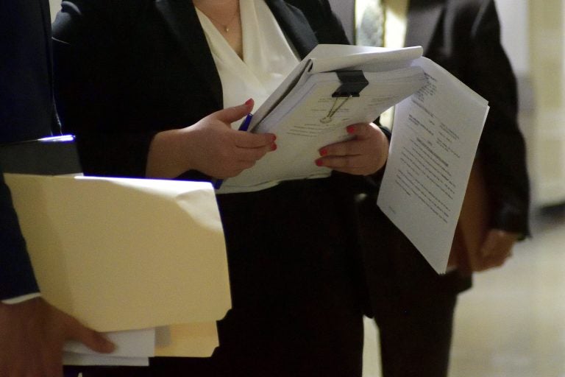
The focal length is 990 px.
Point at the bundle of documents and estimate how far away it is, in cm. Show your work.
Pixel: (414, 138)
Opposite edges: (273, 93), (469, 168)
Size in pixels = sqrt((469 - 273)**2 + (168 - 93)**2) = 210 px
Real size ~ 29.9 cm
Distance = focal length * real size / size in pixels = 990 * 29.9 / 210 = 141.0 cm
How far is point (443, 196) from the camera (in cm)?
145.9
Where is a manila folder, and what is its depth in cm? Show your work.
Pixel: (124, 249)
Opposite edges: (16, 211), (228, 282)
Size in pixels = sqrt((228 - 16)**2 + (282 - 211)**2) = 224 px
Real size ~ 26.6 cm
Distance = focal length * real size / size in pixels = 990 * 26.6 / 224 = 117.6 cm
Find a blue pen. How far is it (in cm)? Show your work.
Pixel: (241, 129)
Opposite edges: (215, 188), (250, 113)
Size in pixels = sqrt((250 - 215)**2 + (188 - 113)**2) = 83 px
Real size ~ 11.8 cm
Distance = focal length * real size / size in pixels = 990 * 11.8 / 83 = 140.7 cm
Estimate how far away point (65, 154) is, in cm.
121.1
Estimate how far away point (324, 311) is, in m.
1.618
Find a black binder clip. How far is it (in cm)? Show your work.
Pixel: (346, 90)
Opposite edges: (323, 123), (360, 71)
Size in pixels = sqrt((360 - 323)**2 + (123 - 71)**2) = 64 px
Real size ~ 8.2 cm
Distance = focal length * real size / size in pixels = 990 * 8.2 / 64 = 126.8 cm
